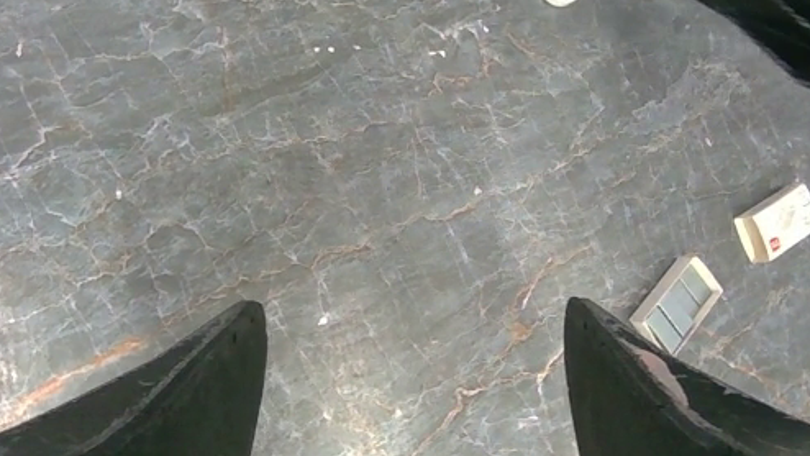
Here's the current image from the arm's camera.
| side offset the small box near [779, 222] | Right 8.9 in |
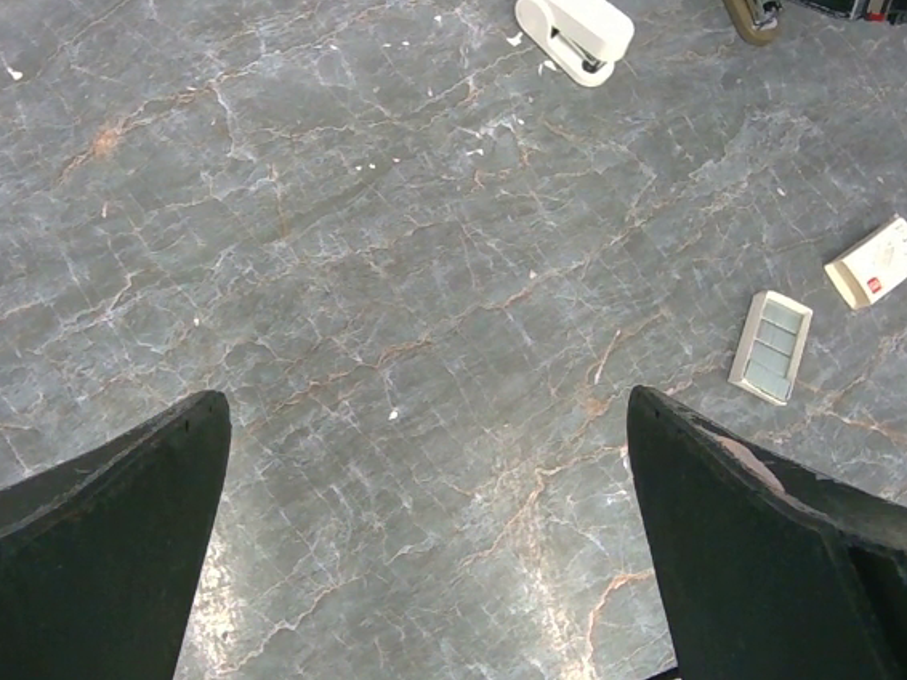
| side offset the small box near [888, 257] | Right 10.5 in |
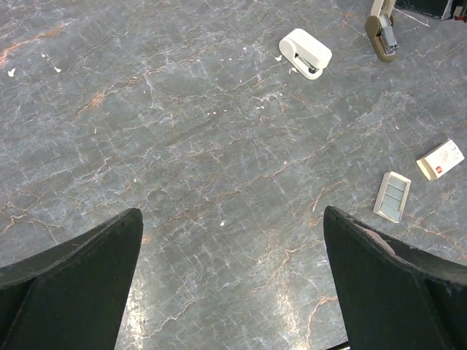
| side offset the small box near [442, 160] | Right 10.6 in |
